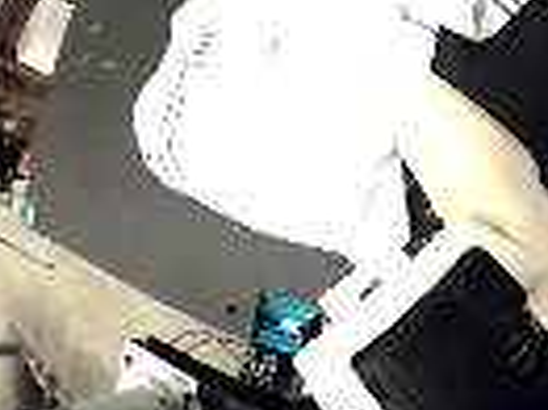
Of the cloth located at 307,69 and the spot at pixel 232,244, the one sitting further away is the spot at pixel 232,244.
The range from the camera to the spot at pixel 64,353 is 166 cm.
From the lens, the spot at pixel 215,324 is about 29 cm away.
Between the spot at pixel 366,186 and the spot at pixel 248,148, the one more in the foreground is the spot at pixel 366,186.
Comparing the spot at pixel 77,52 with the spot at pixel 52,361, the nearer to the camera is the spot at pixel 77,52.
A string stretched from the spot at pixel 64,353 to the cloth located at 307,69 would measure 218 cm.
